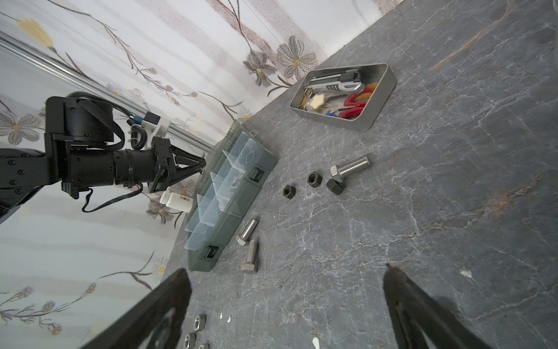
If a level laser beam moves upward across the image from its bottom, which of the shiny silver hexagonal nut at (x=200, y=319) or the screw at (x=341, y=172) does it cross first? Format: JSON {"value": "the shiny silver hexagonal nut"}
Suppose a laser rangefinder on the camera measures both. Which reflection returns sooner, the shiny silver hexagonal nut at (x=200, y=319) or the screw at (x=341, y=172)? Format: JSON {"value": "the screw"}
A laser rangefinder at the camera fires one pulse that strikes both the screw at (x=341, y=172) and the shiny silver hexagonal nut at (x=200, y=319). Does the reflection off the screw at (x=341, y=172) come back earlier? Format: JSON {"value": "yes"}
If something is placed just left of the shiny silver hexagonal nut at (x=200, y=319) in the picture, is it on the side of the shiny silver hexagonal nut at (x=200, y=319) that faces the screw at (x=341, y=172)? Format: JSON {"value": "no"}
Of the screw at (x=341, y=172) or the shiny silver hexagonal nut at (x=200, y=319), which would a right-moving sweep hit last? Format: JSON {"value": "the screw"}
